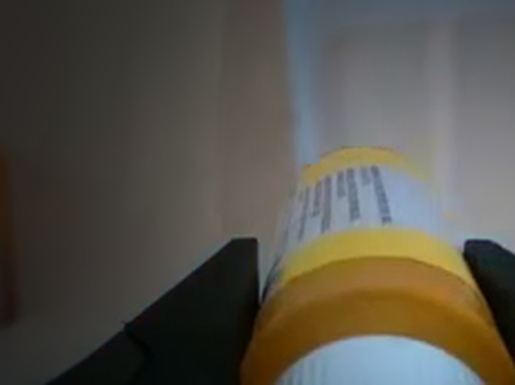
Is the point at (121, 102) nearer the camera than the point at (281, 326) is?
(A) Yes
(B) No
B
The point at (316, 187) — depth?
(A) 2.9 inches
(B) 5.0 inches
B
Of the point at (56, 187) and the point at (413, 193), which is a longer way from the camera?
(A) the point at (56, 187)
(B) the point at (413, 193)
A
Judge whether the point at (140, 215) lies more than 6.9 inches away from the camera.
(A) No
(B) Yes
B
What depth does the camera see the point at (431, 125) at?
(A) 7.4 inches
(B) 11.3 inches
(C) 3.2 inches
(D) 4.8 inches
B
